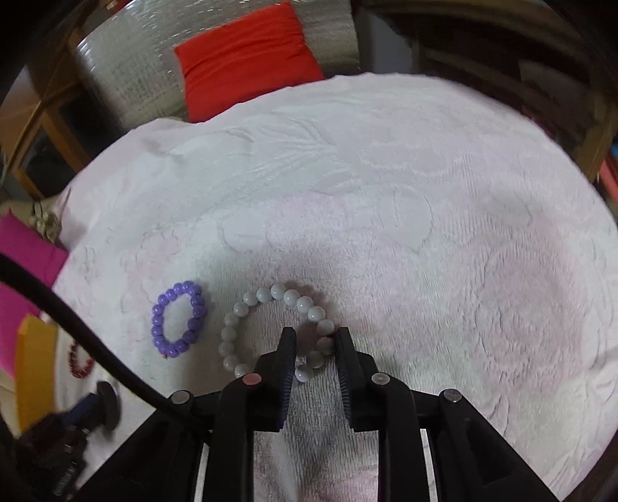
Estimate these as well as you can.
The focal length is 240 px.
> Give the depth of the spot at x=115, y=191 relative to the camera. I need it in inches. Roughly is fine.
14
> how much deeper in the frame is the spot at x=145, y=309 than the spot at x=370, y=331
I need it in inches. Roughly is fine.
2
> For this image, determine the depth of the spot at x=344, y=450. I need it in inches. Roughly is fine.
4
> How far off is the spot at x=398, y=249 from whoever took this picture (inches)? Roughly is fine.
6
